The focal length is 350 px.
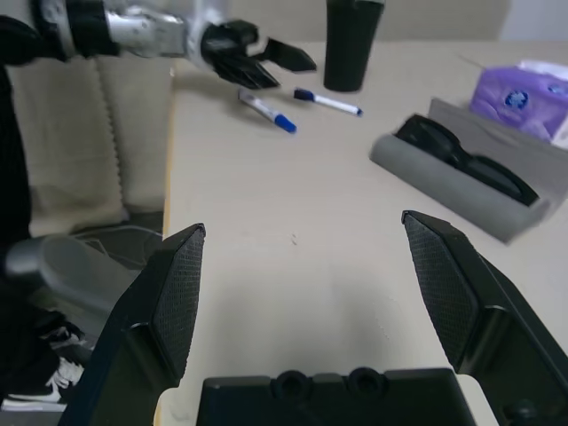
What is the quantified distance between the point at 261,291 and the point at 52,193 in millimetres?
1263

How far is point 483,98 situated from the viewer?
0.451 m

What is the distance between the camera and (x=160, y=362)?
85 mm

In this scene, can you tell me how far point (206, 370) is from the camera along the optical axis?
0.620 ft

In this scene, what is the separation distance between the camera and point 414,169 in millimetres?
327

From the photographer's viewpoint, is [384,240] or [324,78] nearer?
[384,240]

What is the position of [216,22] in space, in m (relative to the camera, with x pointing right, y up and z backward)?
(-0.070, 0.214, -0.388)

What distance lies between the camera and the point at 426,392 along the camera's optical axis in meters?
0.061

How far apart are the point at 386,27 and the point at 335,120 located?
89.2cm

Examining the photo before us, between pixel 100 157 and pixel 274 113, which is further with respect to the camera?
pixel 100 157

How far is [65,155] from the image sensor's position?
1156 millimetres

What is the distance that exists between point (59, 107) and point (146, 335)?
1.236 meters

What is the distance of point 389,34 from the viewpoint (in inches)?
45.50

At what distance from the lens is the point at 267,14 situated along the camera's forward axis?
41.69 inches

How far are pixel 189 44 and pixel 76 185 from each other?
1024 millimetres

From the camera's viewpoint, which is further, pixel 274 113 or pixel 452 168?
pixel 274 113

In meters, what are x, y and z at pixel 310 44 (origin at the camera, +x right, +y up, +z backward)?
(0.067, 0.358, -0.737)

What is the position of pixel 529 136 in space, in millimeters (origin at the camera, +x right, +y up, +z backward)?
(222, 68, -305)

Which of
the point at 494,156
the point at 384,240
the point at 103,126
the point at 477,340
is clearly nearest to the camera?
the point at 477,340

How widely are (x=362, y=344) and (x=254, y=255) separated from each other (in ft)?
0.322

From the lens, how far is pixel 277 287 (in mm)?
236

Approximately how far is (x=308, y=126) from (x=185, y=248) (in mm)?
355

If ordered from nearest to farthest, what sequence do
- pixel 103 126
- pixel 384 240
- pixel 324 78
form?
pixel 384 240
pixel 324 78
pixel 103 126
